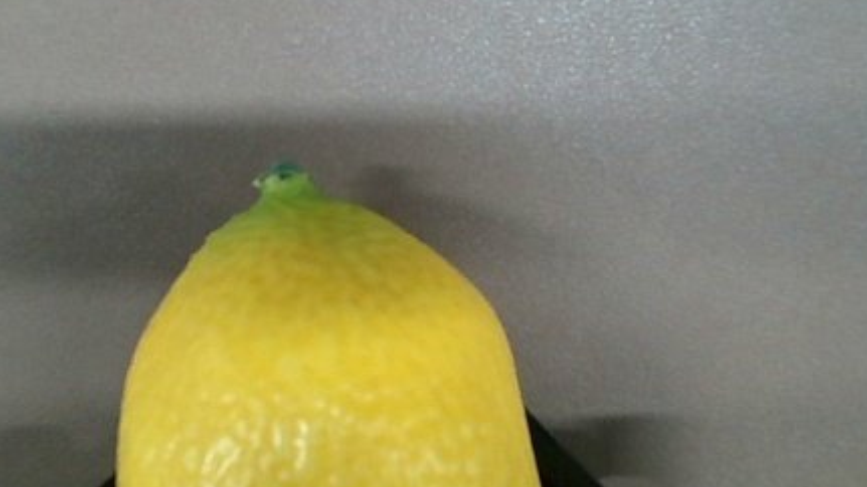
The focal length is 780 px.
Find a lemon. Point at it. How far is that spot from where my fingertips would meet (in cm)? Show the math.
Where the fingertips would meet: at (363, 419), depth ≈ 16.4 cm
Lemon: at (322, 455), depth ≈ 9.4 cm
Ahead = object depth - fingertip depth = 9.4 - 16.4 = -7.0 cm
Right of the fingertips ≈ 0.0 cm
Down from the fingertips ≈ -2.1 cm
Straight-line distance = sqrt(ahead^2 + right^2 + down^2) = sqrt((-7.0)^2 + 0.0^2 + (-2.1)^2) = 7.3 cm
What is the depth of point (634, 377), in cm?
14.7
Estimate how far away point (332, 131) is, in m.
0.145
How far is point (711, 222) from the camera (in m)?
0.146
